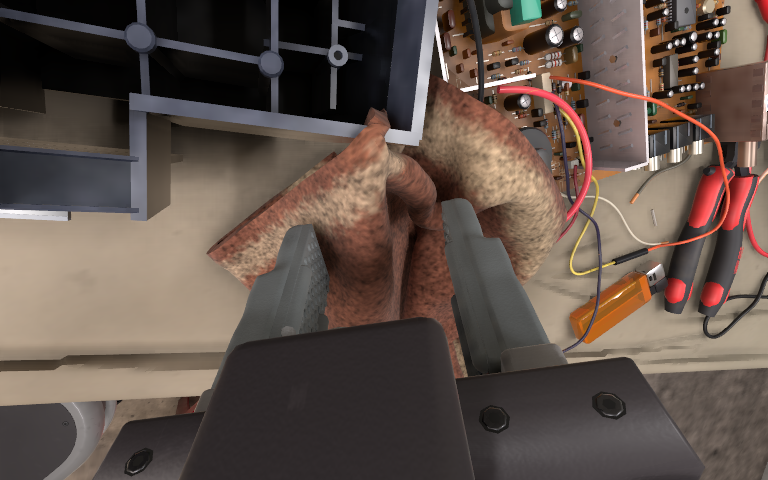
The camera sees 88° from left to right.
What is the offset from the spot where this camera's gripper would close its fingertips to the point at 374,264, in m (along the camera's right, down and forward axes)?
(-0.003, 0.008, -0.009)

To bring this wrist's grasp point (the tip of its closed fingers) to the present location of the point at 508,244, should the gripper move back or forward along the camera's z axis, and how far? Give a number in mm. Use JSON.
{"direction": "forward", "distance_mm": 38}

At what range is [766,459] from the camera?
5.744 feet

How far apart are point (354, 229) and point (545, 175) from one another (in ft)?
0.283

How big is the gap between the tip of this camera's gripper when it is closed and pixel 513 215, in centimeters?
6.2

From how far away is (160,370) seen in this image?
210 millimetres

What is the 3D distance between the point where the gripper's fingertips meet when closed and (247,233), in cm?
6.6

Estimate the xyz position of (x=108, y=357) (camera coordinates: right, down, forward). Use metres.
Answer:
(-0.142, 0.060, 0.206)

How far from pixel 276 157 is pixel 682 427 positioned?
1922mm

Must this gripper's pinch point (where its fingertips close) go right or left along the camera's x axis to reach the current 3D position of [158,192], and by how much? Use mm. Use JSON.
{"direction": "left", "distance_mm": 75}

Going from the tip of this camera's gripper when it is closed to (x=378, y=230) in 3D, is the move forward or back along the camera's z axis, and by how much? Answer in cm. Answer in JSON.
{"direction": "back", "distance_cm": 1.8}

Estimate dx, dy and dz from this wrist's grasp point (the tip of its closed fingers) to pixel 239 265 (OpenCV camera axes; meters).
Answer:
(-0.069, 0.011, 0.035)

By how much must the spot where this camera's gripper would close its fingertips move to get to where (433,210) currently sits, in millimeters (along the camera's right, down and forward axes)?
(22, -14, 15)

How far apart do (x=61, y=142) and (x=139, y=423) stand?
160 millimetres

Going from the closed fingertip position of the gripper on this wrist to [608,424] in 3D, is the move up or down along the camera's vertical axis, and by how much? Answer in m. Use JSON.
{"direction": "down", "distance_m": 0.027}

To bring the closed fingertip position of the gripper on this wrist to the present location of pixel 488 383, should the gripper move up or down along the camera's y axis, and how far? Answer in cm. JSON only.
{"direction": "down", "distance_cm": 2.4}

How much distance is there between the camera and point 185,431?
0.073 metres

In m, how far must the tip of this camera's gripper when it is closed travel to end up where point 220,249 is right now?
0.080

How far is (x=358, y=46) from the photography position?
16.2cm

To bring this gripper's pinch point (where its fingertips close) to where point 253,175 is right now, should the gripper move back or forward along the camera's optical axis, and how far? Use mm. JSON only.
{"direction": "forward", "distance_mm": 46}
